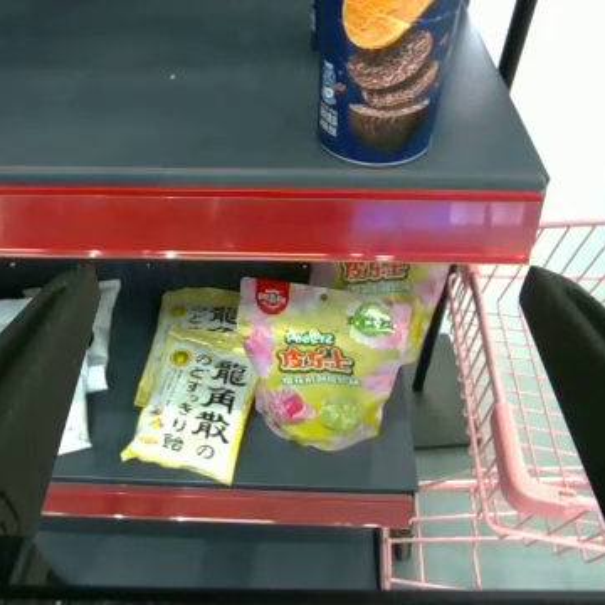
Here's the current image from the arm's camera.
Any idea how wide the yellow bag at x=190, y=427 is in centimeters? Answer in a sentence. To grasp the yellow bag at x=190, y=427, the gripper must open about 11.6 centimetres.
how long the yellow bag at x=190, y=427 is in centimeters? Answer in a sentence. The physical length of the yellow bag at x=190, y=427 comes to roughly 17.7 centimetres.
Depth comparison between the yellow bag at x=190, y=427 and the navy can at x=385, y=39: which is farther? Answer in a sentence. Seen from the camera, of the yellow bag at x=190, y=427 and the navy can at x=385, y=39 the further one is the yellow bag.
